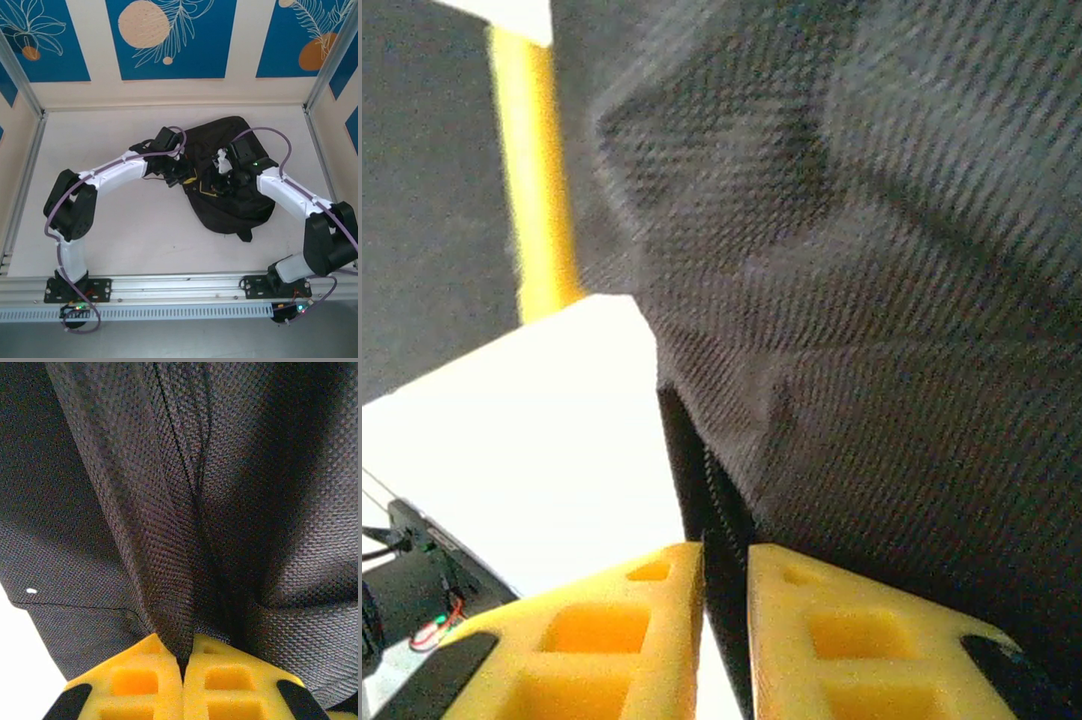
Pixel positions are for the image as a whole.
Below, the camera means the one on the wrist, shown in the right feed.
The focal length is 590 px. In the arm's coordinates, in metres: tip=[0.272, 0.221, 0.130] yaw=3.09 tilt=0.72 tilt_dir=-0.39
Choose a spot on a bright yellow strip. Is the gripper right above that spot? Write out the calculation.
Bright yellow strip: pixel (534, 181)
Spot straight below the gripper: (748, 554)
Error right in the image ≈ -0.010 m
Error up in the image ≈ 0.060 m
Image right, in the arm's axes = (cos(yaw), sin(yaw)) = (cos(3.09), sin(3.09)) = (-0.999, 0.052)
Image up, in the arm's axes = (-sin(yaw), cos(yaw)) = (-0.052, -0.999)
Move = error right · image right + error up · image up = -0.010 · (-0.999, 0.052) + 0.060 · (-0.052, -0.999) = (0.007, -0.060) m
Target = tip + move = (0.272, 0.221) + (0.007, -0.060) = (0.279, 0.161) m
Distance to move = √(0.007² + (-0.060)²) = 0.060 m
Lined up (within 0.02 m)? 0.060 ≥ 0.02, so no
